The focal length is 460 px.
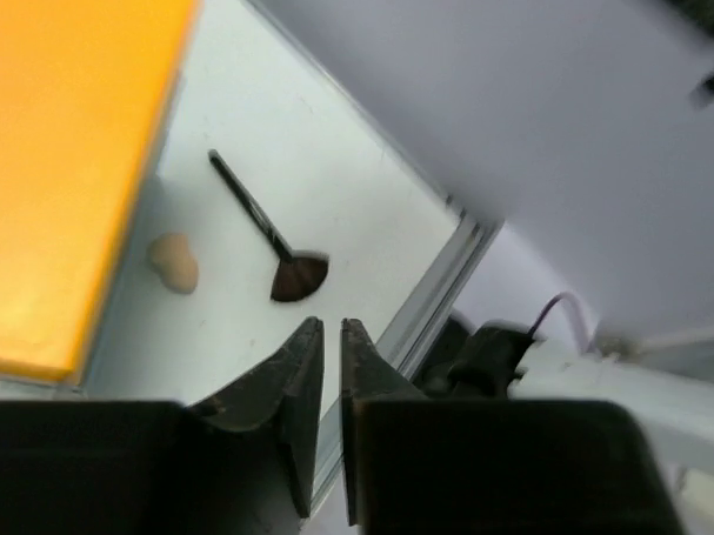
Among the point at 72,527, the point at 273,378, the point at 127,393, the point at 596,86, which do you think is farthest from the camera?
the point at 596,86

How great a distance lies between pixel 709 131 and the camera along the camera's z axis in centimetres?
47.4

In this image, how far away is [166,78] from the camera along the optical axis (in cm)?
24.9

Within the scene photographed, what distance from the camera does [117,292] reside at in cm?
41.8

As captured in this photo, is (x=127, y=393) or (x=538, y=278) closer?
(x=127, y=393)

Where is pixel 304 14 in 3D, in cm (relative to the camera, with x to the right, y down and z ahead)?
(-7.3, -34.8, 63.7)

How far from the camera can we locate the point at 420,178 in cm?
65.5

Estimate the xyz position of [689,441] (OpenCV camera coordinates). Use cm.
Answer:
(23.6, 12.3, 32.5)

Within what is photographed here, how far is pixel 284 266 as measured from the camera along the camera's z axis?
1.643ft

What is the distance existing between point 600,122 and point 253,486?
1.928 feet

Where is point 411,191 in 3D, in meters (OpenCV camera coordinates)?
(0.073, -0.104, 0.633)

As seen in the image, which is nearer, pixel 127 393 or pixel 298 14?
pixel 127 393

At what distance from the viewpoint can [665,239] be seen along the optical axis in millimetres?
573

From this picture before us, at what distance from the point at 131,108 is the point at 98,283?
94mm

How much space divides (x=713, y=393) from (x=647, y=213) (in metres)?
0.293

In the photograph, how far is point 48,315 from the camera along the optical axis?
18.9 cm

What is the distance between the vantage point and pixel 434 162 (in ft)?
2.260

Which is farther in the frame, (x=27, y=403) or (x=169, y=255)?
(x=169, y=255)

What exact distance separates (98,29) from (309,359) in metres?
0.235

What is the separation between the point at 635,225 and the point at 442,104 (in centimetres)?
29.0

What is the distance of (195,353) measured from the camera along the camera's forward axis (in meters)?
0.435

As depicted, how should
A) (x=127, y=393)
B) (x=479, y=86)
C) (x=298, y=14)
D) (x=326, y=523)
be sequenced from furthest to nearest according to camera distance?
(x=298, y=14) → (x=479, y=86) → (x=127, y=393) → (x=326, y=523)

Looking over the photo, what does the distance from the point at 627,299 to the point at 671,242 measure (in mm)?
120
